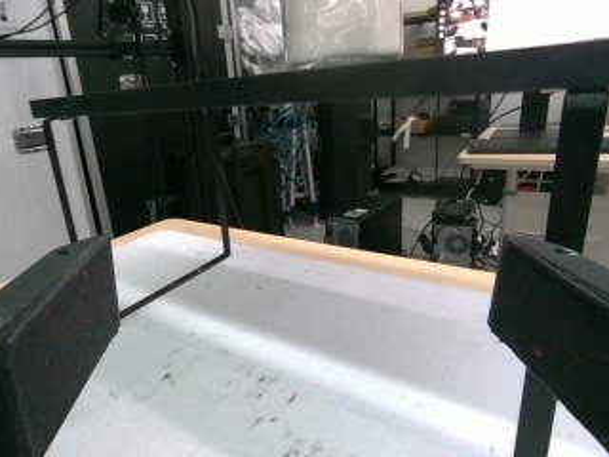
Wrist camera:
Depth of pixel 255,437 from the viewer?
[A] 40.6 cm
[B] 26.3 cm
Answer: B
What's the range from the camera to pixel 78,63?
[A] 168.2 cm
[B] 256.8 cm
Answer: A
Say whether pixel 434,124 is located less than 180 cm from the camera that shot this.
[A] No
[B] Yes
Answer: A
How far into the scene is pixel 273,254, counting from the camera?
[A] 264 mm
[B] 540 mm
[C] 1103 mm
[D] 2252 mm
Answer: B
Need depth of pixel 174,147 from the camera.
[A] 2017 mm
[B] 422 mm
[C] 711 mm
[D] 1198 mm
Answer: A
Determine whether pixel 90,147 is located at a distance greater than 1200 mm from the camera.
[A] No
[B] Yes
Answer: B
